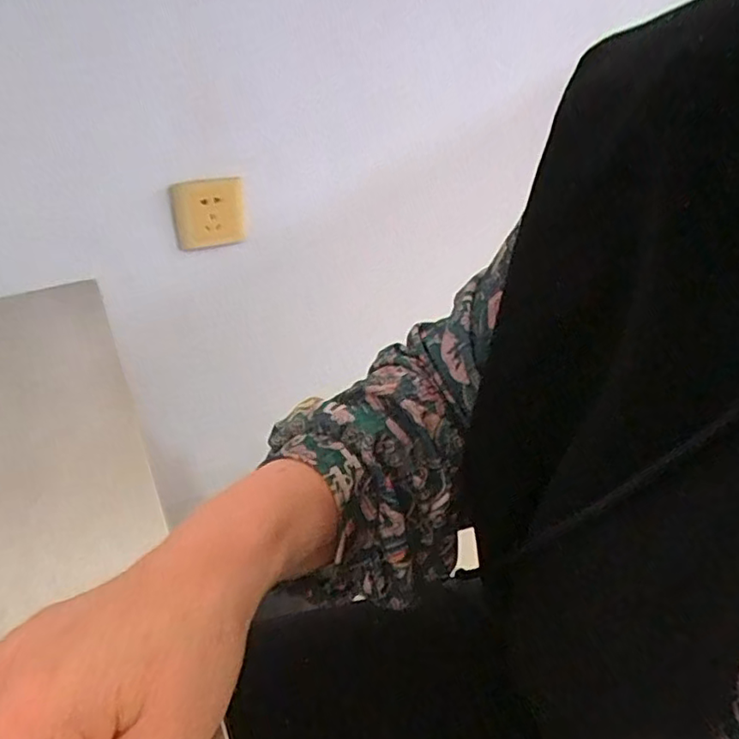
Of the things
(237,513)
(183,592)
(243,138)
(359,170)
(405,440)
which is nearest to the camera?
(183,592)

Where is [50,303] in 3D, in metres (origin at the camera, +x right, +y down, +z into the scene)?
(-0.233, -0.048, 0.441)

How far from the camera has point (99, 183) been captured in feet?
2.06

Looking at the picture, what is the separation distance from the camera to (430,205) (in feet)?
3.32

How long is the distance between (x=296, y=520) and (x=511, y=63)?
2.817 feet

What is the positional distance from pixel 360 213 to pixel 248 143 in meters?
0.24

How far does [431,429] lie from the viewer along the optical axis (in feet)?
1.09

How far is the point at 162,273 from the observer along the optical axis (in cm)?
78.7

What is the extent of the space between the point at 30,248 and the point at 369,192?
45.6cm

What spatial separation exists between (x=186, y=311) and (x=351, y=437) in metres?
0.63

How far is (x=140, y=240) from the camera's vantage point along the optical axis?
740mm

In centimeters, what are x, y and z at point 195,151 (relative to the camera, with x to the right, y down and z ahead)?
(-19.0, -23.8, 66.0)

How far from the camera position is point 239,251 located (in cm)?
81.6

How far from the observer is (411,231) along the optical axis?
1.02 meters

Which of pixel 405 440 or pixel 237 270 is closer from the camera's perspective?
pixel 405 440

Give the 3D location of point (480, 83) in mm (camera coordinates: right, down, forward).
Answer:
(164, -422, 891)

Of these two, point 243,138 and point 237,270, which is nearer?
point 243,138

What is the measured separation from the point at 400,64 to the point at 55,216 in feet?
1.48

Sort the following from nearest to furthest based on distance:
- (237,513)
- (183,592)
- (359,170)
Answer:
(183,592) < (237,513) < (359,170)

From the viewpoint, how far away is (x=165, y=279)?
79.8 centimetres

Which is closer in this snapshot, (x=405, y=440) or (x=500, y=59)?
(x=405, y=440)

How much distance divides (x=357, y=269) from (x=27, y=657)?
2.755 feet

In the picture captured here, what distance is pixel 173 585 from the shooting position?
21.1cm
